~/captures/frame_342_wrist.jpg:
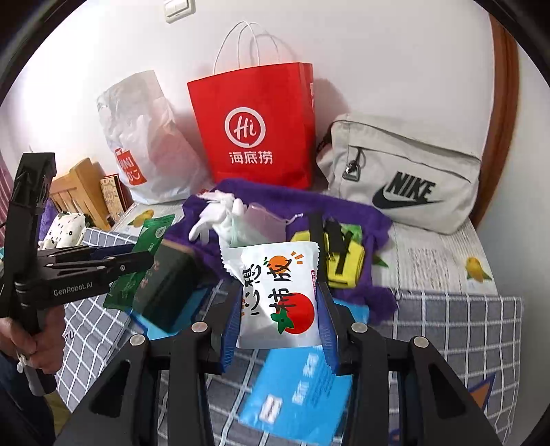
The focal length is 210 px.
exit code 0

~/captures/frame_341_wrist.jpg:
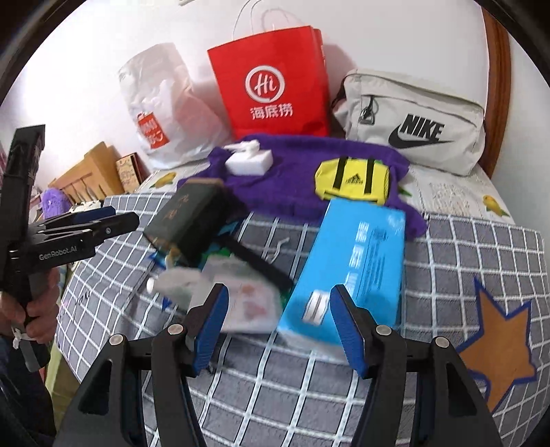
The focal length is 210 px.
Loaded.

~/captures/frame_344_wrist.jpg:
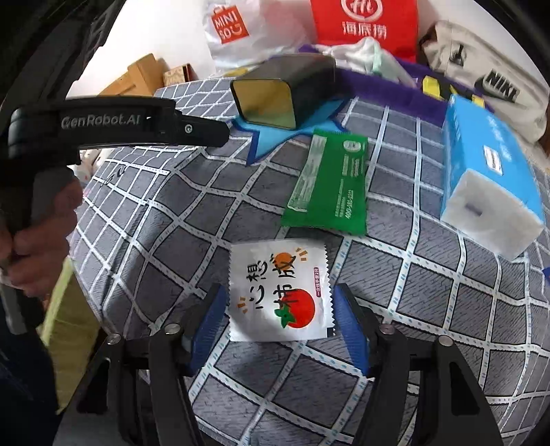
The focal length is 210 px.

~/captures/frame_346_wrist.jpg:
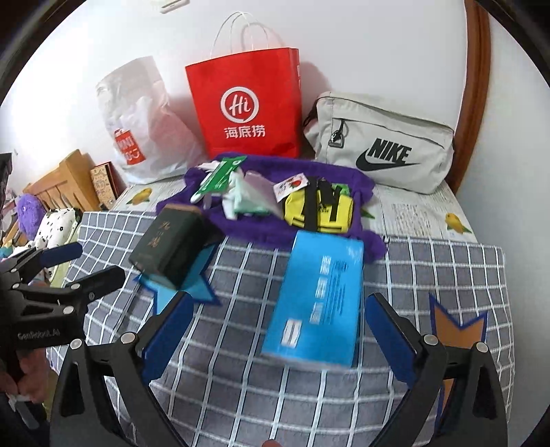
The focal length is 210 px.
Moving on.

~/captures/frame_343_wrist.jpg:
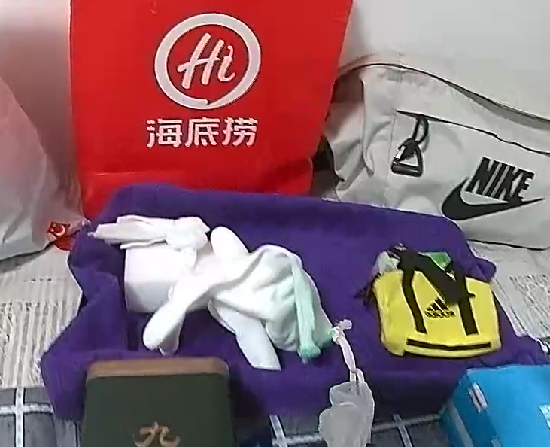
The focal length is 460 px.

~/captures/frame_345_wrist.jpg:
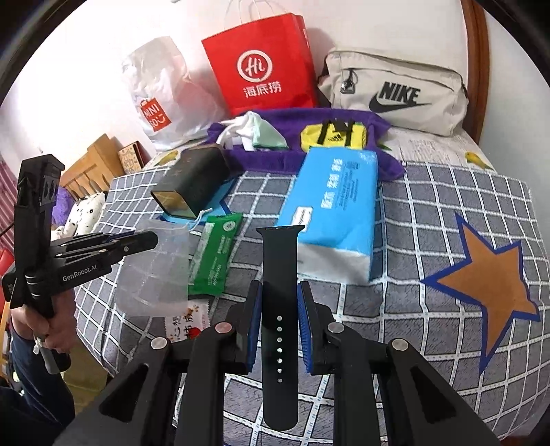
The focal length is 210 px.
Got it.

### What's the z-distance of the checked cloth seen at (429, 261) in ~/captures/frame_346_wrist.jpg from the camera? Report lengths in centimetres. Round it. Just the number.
27

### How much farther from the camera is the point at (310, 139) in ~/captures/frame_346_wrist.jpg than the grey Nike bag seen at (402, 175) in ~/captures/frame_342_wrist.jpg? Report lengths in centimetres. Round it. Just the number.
13

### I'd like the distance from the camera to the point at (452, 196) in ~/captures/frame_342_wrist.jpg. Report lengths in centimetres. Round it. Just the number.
29

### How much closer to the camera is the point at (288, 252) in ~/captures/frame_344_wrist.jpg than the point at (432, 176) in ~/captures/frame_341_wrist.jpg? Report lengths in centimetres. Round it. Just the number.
19

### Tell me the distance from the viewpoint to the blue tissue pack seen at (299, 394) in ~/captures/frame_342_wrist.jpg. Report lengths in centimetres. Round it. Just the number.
15

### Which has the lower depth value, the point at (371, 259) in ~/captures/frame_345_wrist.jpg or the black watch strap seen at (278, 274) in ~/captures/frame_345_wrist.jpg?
black watch strap seen at (278, 274) in ~/captures/frame_345_wrist.jpg

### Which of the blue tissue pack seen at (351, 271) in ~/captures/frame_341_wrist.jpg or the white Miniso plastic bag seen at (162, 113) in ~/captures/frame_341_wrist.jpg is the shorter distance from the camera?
blue tissue pack

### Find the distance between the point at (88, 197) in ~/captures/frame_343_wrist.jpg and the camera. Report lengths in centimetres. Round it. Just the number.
42

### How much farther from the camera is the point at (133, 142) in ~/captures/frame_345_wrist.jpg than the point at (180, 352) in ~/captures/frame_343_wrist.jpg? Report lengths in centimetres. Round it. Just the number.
44

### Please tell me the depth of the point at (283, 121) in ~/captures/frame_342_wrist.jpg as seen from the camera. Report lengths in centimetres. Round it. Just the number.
34

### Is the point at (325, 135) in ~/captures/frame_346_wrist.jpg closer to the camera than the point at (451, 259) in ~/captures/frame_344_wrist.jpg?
no

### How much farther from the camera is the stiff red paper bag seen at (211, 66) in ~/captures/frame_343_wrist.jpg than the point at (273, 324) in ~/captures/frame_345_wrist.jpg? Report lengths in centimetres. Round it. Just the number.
26

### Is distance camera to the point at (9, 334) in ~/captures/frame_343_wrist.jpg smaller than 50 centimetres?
yes

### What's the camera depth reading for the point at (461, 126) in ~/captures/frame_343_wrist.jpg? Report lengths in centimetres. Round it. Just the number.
45

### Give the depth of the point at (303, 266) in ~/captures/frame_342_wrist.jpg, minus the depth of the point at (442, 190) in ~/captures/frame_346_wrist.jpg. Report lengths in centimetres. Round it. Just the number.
-29

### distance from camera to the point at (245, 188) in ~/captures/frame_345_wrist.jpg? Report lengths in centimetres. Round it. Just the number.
32

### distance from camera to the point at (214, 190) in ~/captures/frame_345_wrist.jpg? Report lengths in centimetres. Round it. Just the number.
33

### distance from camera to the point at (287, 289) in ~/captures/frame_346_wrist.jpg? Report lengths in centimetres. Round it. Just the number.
22

